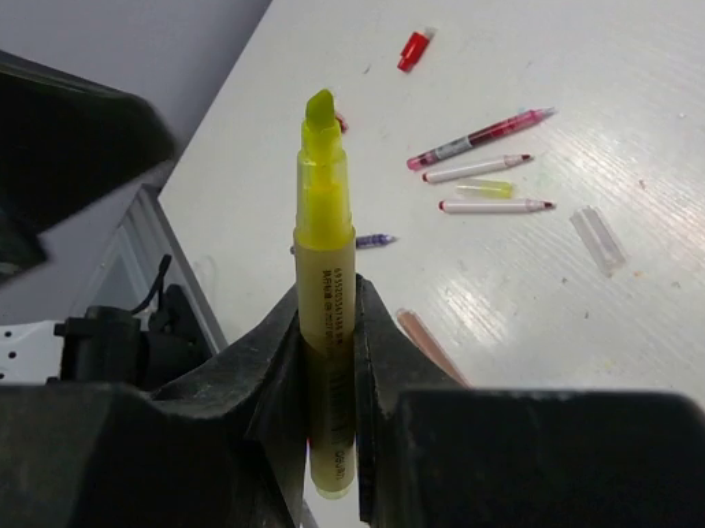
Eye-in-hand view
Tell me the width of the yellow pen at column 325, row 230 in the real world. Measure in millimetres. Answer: The yellow pen at column 325, row 230 is roughly 10 millimetres across.
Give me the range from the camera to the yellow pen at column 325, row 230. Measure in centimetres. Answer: The distance from the camera to the yellow pen at column 325, row 230 is 9.1 centimetres.
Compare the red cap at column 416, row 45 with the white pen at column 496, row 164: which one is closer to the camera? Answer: Looking at the red cap at column 416, row 45 and the white pen at column 496, row 164, the camera sits closer to the white pen.
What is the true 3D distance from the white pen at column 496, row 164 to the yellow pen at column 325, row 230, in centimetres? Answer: The white pen at column 496, row 164 and the yellow pen at column 325, row 230 sit about 32.7 centimetres from each other.
